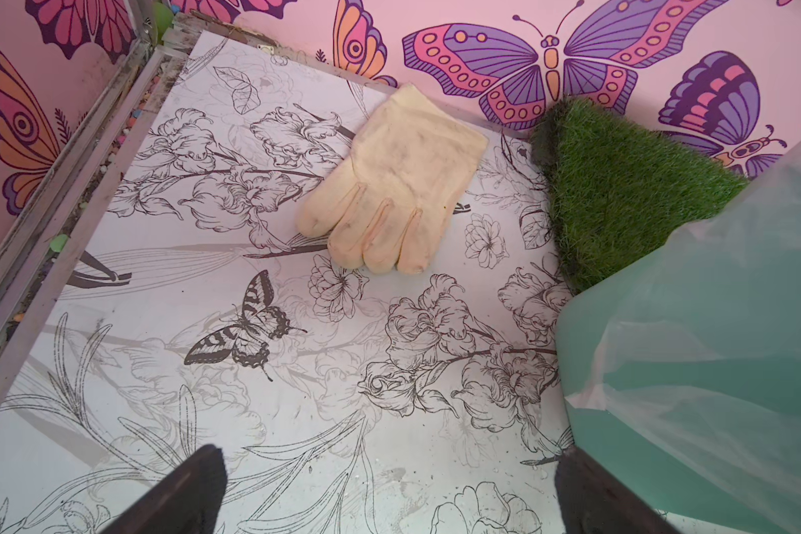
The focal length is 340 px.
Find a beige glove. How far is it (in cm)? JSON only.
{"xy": [386, 198], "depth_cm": 36.0}
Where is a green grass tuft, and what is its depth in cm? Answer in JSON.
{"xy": [632, 184], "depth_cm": 43.6}
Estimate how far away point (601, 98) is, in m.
0.450
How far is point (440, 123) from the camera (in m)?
0.427
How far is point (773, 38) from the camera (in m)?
0.373
